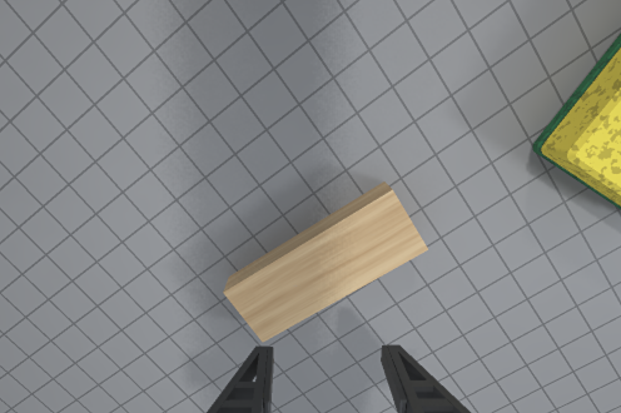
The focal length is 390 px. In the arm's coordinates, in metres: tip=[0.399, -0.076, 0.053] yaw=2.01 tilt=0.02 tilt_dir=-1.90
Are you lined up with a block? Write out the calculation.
Block: pixel (324, 263)
Where the gripper would land: (317, 272)
Offset right in the image: about 0.003 m
Offset up in the image: about 0.004 m
Image right, in the arm's axes = (cos(yaw), sin(yaw)) = (cos(2.01), sin(2.01)) = (-0.425, 0.905)
Image up, in the arm's axes = (-sin(yaw), cos(yaw)) = (-0.905, -0.425)
Move = offset right * image right + offset up * image up = 0.003 * (-0.425, 0.905) + 0.004 * (-0.905, -0.425) = (-0.005, 0.001) m
New position = tip + move = (0.399, -0.076) + (-0.005, 0.001) = (0.394, -0.075) m
Length of the move = sqrt((-0.005)^2 + 0.001^2) = 0.005 m
Lined up (within 0.02 m)? 0.005 < 0.02, so yes
